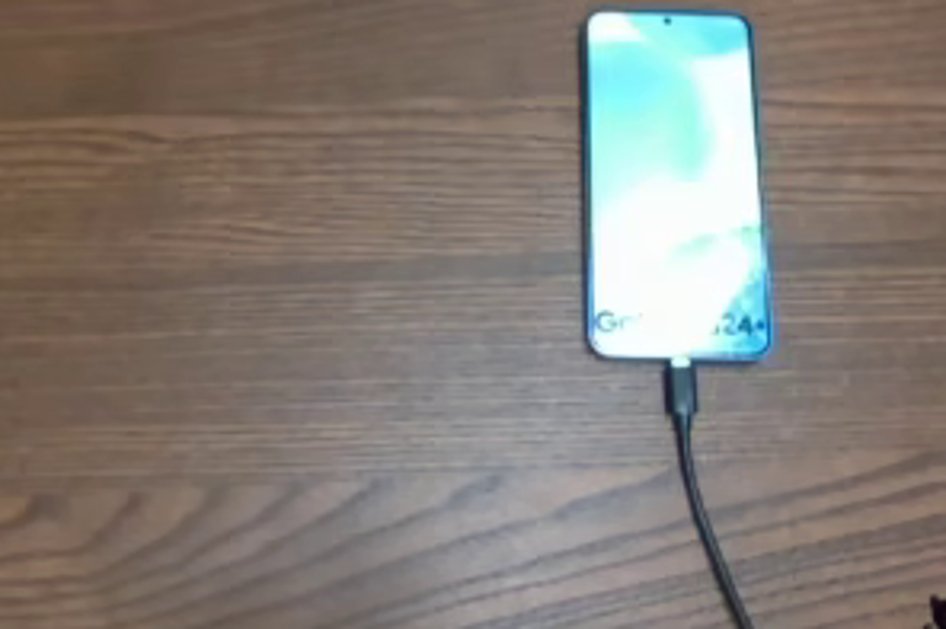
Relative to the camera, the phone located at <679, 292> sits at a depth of 0.431 metres.
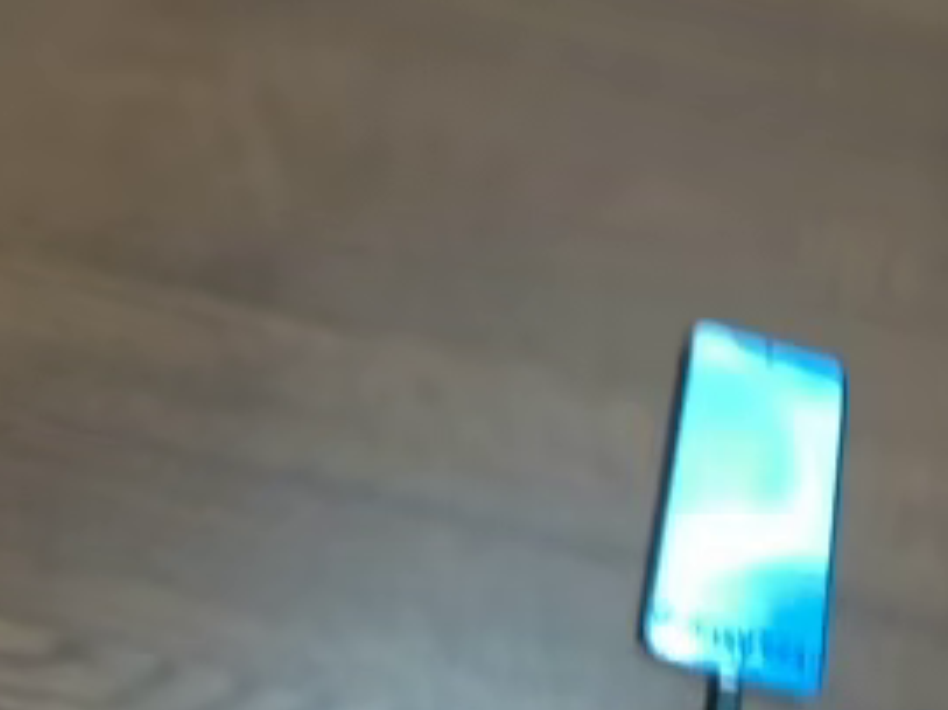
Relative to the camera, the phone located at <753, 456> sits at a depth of 0.505 metres.
